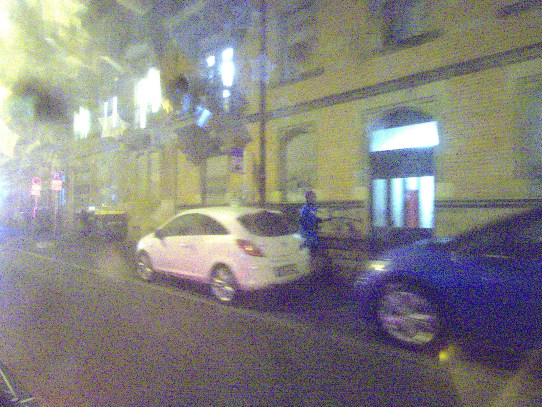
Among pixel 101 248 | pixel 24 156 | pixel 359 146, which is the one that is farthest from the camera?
pixel 24 156

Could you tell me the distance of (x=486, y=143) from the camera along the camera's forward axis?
642 cm

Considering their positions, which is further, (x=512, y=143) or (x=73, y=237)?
(x=73, y=237)

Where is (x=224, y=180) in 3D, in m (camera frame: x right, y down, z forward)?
(-1.57, -0.75, 11.39)

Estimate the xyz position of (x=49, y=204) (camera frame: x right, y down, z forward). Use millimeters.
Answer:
(-15472, 74, 23453)

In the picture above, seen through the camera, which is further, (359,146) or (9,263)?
(9,263)

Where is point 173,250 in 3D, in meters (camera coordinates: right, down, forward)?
(-1.73, 0.80, 5.97)

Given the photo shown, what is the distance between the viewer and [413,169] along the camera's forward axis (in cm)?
746

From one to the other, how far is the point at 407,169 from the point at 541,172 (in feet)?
7.68

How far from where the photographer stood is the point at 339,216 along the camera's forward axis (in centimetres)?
842

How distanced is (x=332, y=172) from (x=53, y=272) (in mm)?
7239

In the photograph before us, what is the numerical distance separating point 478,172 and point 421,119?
5.45 feet

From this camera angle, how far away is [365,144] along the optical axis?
316 inches

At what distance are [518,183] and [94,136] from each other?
744 inches

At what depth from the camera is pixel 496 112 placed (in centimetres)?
634

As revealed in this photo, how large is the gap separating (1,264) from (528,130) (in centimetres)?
1287

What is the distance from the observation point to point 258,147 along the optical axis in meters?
10.1

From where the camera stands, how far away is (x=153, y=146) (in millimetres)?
13355

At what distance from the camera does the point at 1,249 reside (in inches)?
517

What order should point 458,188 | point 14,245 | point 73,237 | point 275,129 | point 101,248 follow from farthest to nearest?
point 73,237
point 14,245
point 101,248
point 275,129
point 458,188

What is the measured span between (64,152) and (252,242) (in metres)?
21.0

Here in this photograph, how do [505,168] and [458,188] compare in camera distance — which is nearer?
[505,168]

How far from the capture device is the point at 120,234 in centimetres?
1465
